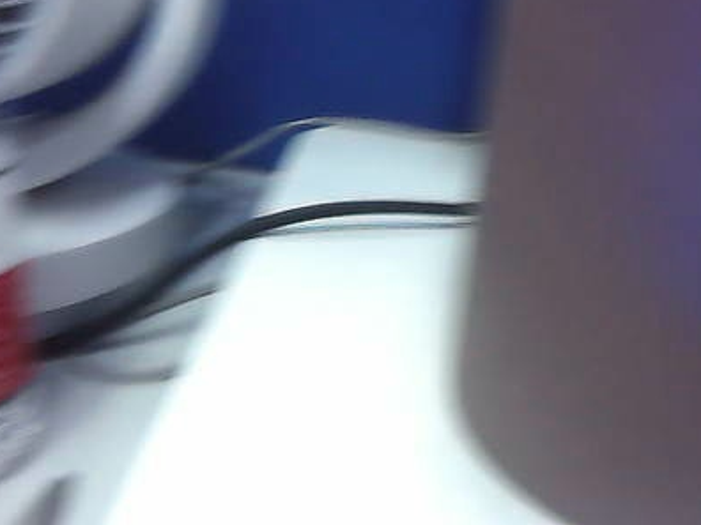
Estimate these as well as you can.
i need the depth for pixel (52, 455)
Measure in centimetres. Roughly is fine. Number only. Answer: 35
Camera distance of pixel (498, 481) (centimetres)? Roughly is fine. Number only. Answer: 26
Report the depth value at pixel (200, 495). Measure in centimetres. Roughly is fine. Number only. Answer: 25
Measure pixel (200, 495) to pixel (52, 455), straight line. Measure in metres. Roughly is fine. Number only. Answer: 0.13
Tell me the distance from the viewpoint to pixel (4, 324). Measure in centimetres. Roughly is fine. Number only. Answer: 31
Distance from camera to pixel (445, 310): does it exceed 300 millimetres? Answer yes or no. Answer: yes
